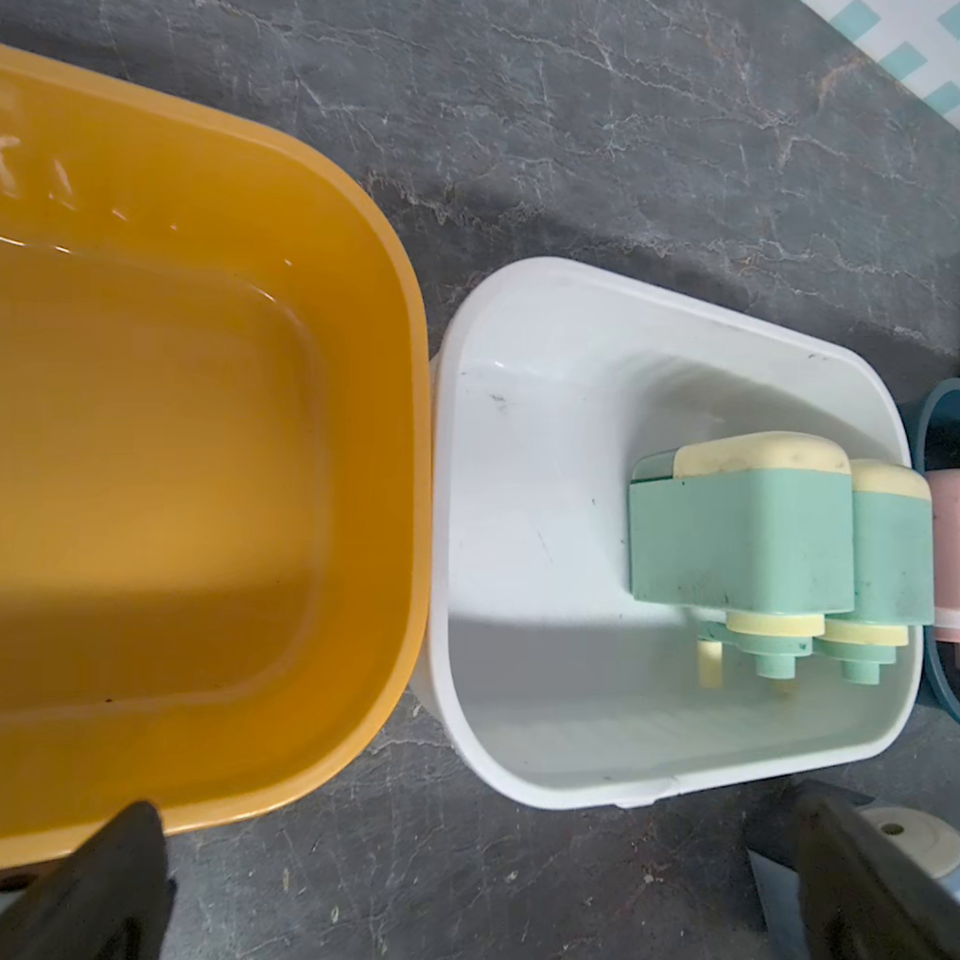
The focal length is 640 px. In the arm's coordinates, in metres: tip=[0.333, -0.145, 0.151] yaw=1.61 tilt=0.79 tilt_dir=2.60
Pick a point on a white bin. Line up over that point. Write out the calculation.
White bin: pixel (588, 369)
Going straight down, the gripper lands at: (333, 748)
Offset right in the image ≈ 0.125 m
Offset up in the image ≈ 0.127 m
Image right, in the arm's axes = (cos(yaw), sin(yaw)) = (cos(1.61), sin(1.61)) = (-0.039, 0.999)
Image up, in the arm's axes = (-sin(yaw), cos(yaw)) = (-0.999, -0.039)
Move = offset right × image right + offset up × image up = 0.125 × (-0.039, 0.999) + 0.127 × (-0.999, -0.039) = (-0.132, 0.120) m
Goal = tip + move = (0.333, -0.145) + (-0.132, 0.120) = (0.201, -0.025) m
Distance to move = √((-0.132)² + 0.120²) = 0.178 m
Lined up before the move (within 0.02 m)? 0.178 ≥ 0.02, so no
